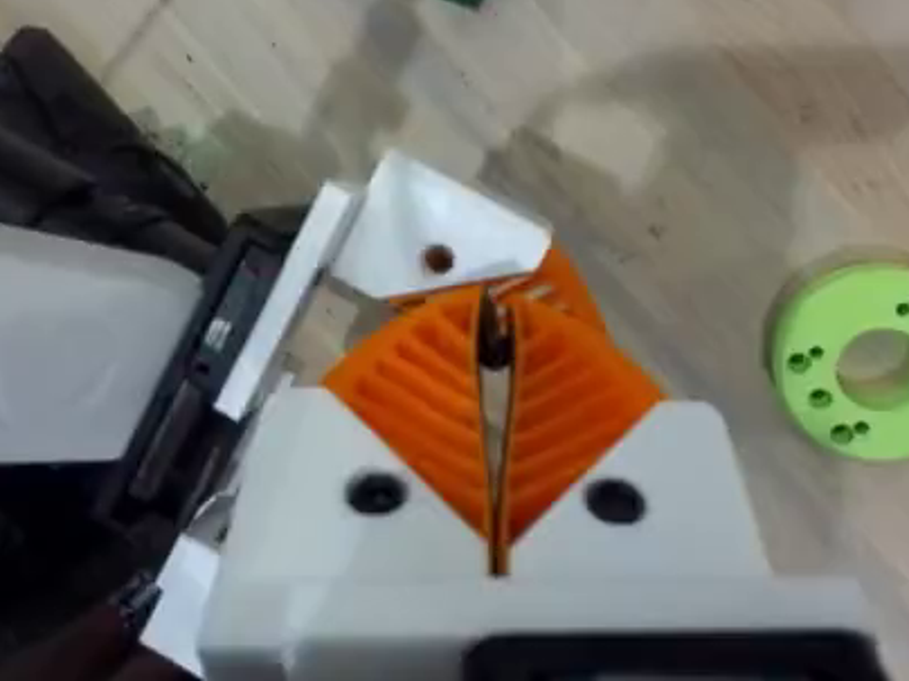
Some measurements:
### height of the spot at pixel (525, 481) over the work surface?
0.30 m

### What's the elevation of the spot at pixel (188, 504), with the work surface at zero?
0.19 m

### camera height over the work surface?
0.39 m

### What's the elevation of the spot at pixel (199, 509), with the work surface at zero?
0.19 m

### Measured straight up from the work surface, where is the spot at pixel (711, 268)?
0.00 m

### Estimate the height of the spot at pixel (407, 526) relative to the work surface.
0.32 m

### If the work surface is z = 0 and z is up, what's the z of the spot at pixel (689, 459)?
0.30 m

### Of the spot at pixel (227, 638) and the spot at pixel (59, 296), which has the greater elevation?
The spot at pixel (227, 638)

